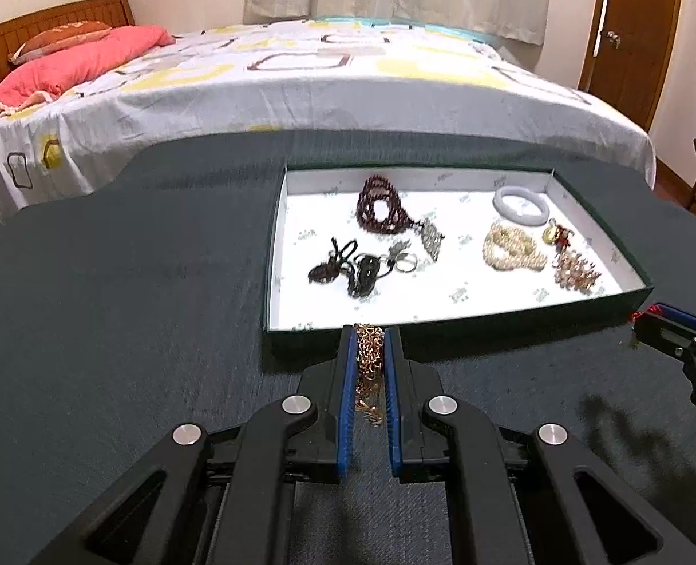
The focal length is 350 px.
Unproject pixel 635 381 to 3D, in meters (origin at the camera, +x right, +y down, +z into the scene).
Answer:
(0.225, 0.087, 0.204)

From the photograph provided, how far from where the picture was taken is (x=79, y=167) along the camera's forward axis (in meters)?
0.585

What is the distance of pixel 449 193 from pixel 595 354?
0.238 metres

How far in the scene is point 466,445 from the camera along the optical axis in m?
0.064

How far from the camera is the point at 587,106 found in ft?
1.780

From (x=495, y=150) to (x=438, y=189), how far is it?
0.214m

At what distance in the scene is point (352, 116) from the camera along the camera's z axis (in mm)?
546

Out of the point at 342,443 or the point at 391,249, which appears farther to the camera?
the point at 391,249

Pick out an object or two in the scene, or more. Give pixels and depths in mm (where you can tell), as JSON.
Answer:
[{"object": "dark table cover", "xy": [114, 310], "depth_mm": 252}, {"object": "pearl bracelet", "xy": [514, 247]}, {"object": "gold cluster brooch", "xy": [577, 270], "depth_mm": 271}, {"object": "dark red bead strand", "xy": [380, 210]}, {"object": "white bangle", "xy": [521, 205]}, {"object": "gold chain", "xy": [370, 373]}]

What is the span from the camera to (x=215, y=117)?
550mm

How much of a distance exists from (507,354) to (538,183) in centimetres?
26.0

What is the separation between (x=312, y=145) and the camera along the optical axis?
0.493 m

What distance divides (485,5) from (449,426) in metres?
2.053

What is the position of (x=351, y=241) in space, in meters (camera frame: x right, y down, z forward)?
(0.003, -0.037, 0.317)

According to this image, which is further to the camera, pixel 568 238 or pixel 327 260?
pixel 568 238

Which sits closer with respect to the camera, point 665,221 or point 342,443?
point 342,443

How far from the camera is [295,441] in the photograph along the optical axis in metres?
0.071

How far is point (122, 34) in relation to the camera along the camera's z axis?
3.159ft
